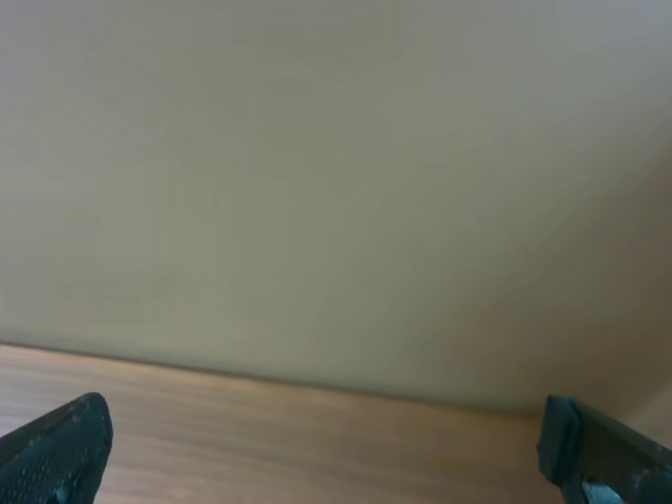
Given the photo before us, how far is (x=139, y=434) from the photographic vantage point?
545mm

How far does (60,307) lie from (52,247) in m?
0.100

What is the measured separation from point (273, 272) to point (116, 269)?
182 millimetres

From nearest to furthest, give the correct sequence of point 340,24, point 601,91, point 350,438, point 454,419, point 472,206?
point 340,24 < point 601,91 < point 472,206 < point 350,438 < point 454,419

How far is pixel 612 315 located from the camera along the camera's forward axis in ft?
1.800

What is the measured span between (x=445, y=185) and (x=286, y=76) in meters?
0.180

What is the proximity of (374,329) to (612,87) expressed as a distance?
35.8 centimetres

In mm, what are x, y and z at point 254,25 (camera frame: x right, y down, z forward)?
(-63, -176, 350)

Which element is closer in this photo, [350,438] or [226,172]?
[226,172]

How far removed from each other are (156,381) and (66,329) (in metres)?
0.134

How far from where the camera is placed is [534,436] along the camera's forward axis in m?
0.651

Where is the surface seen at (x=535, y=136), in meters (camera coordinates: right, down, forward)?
(0.178, -0.103, 0.403)

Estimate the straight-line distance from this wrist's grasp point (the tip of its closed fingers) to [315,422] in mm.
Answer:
543

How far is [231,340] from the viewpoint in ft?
1.955

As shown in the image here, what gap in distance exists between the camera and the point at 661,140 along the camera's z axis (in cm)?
40.2

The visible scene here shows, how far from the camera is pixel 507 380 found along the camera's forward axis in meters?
0.634

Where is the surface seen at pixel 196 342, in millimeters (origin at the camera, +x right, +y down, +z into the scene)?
(-184, 120, 600)

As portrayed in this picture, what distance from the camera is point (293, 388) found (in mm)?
635

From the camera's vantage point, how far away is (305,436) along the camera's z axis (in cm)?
58.4

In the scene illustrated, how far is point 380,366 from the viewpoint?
62.1 centimetres

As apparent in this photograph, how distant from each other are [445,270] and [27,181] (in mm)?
446

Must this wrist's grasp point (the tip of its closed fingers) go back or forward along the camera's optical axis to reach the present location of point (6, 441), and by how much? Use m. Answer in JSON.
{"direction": "back", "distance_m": 0.025}

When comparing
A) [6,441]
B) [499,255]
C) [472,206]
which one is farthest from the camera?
[499,255]

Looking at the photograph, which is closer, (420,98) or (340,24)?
(340,24)

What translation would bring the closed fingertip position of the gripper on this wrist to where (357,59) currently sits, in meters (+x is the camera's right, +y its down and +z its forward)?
(0.018, -0.190, 0.270)

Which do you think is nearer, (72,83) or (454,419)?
(72,83)

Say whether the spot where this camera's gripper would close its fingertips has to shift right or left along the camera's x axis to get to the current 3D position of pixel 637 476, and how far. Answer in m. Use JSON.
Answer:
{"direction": "right", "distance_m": 0.048}
